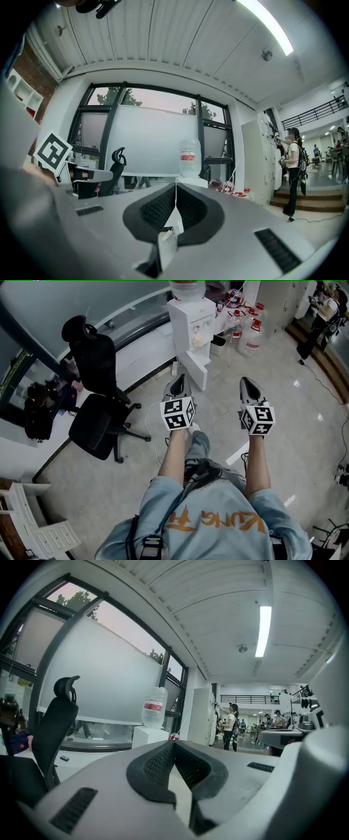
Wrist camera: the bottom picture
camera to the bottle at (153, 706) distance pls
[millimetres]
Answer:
827
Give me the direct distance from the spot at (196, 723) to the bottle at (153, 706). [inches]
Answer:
55.4
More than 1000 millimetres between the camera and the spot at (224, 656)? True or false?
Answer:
True
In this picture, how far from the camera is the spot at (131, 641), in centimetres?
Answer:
108.0
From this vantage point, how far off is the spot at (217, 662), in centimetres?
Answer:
233.9
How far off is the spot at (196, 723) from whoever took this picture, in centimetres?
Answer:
192.5
